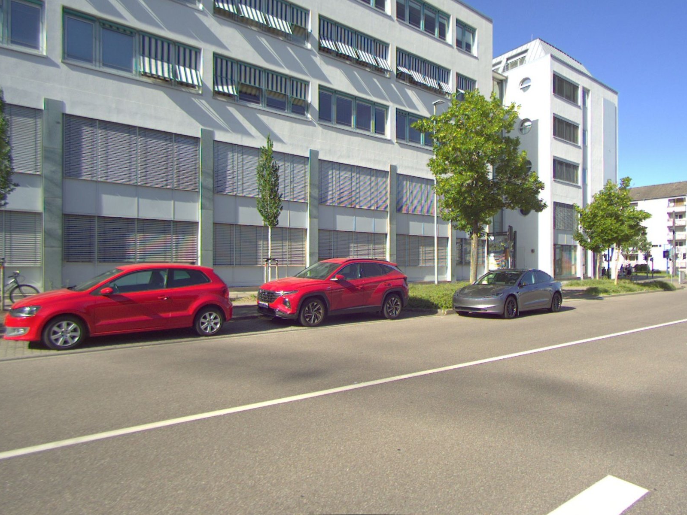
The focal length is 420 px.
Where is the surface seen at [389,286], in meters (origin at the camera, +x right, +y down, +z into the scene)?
(1.31, 0.80, 11.96)

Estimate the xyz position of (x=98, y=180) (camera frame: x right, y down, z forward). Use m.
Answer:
(-9.30, -2.81, 16.50)

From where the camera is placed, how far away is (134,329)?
8.23 m

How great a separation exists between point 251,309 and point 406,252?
15.3 m

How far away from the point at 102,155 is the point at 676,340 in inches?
733

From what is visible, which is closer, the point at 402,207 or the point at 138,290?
the point at 138,290

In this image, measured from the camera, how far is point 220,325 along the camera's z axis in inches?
383

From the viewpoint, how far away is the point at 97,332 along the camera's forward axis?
777 cm

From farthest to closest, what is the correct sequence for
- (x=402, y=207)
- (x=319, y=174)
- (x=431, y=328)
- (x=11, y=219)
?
(x=402, y=207), (x=319, y=174), (x=11, y=219), (x=431, y=328)

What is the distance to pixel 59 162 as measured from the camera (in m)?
15.8

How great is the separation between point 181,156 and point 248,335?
11963 mm

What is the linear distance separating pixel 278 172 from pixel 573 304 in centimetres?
1415

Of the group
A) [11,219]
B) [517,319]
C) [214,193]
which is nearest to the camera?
[517,319]

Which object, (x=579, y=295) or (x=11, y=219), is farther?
(x=579, y=295)

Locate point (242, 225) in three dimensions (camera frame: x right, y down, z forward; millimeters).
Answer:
(-4668, -1416, 19934)

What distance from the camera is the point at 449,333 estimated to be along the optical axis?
9112mm

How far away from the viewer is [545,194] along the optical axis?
35.2 meters

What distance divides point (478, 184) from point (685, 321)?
27.8 feet

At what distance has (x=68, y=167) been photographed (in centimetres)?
1593

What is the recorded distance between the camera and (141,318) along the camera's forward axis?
8176 mm

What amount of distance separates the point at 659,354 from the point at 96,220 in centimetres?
1788

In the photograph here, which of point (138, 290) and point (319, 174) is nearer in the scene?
point (138, 290)

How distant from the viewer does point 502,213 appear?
3843cm
